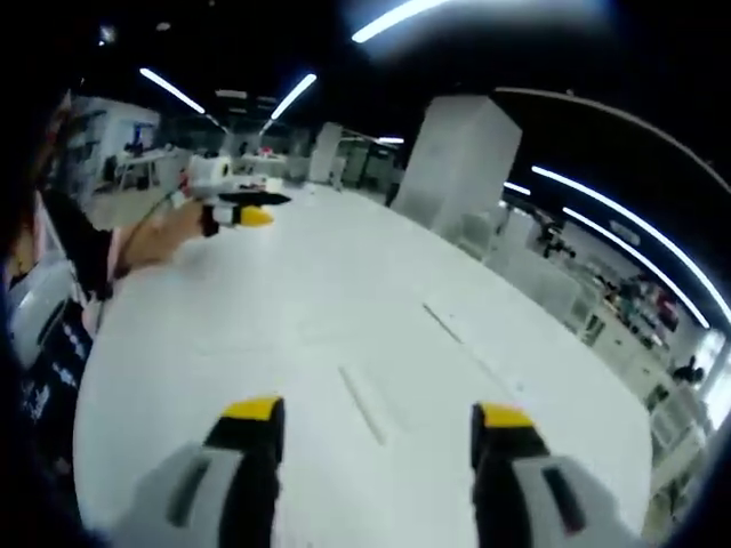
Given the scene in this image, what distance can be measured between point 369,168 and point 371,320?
15.818ft

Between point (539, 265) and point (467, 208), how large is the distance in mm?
2233

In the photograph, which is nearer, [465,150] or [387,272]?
[387,272]

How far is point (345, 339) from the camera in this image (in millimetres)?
308

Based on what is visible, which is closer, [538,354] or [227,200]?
[227,200]

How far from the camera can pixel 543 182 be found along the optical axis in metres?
3.635

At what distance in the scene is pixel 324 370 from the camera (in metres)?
0.253

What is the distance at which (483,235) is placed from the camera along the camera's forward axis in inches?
86.90

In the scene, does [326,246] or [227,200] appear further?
[326,246]

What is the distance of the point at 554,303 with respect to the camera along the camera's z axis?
0.775 m

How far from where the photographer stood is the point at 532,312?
594 mm

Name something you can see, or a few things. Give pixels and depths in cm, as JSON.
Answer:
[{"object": "short white strip", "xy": [361, 403], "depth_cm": 22.7}, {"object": "table", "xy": [286, 297], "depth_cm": 35.0}]

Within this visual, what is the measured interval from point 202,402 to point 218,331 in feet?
0.337

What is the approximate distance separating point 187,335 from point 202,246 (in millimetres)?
273

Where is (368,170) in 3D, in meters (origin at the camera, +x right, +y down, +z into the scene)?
(-0.115, -2.456, 4.485)

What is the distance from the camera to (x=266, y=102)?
3835 millimetres

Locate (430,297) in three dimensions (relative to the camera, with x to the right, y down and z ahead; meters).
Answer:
(0.115, 0.014, 0.485)

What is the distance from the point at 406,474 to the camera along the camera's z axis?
0.166 metres
